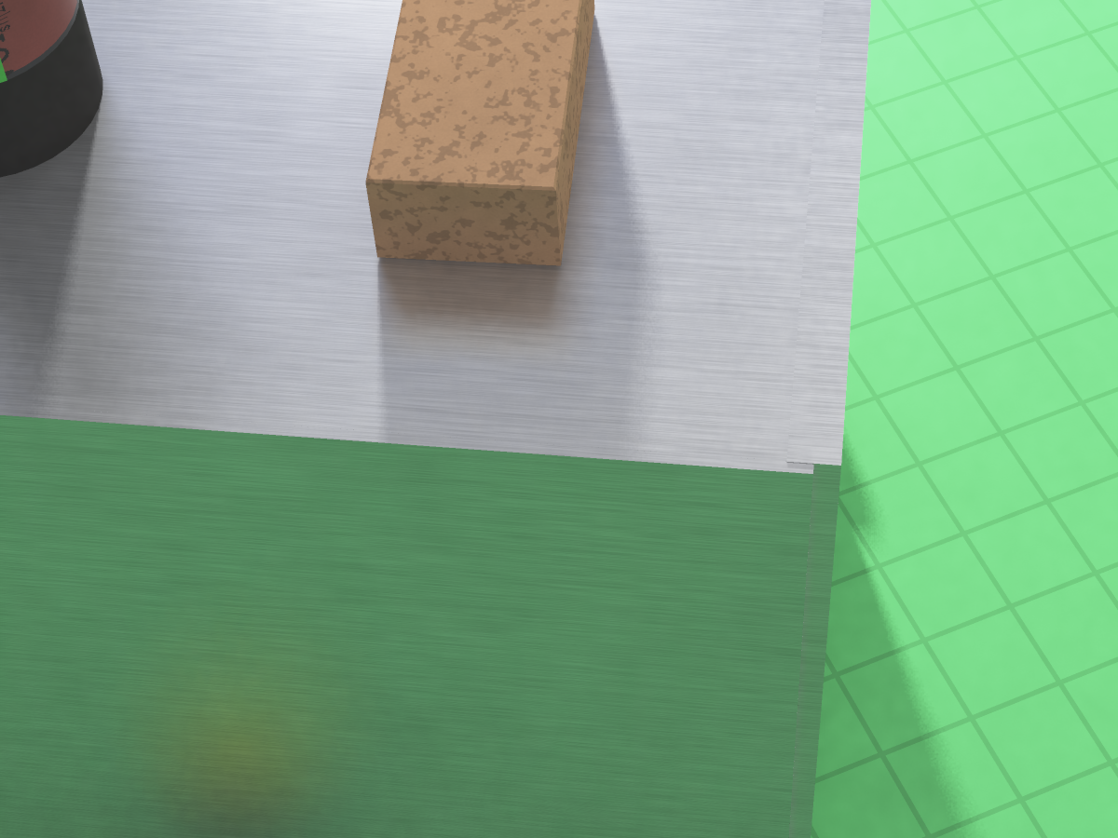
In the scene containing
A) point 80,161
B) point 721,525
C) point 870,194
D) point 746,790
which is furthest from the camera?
point 870,194

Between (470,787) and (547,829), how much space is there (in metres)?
0.039

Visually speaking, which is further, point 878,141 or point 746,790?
point 878,141

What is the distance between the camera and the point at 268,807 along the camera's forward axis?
36.03 inches

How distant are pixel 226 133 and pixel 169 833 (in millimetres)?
301

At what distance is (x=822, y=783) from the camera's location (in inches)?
40.28

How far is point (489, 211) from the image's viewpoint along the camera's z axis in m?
0.737

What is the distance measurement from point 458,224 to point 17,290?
0.470 ft

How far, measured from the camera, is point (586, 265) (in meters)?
0.755

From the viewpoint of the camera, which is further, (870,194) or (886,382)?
(870,194)

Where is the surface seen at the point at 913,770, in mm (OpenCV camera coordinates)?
(152, 151, 1025)

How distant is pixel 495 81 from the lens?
755 mm

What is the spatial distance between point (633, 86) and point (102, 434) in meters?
0.214

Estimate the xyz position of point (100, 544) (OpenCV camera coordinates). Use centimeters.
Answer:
(-15.0, 4.1, 78.0)

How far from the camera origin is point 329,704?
0.846 metres

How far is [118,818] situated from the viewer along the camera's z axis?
939mm

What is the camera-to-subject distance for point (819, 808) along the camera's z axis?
1016 millimetres
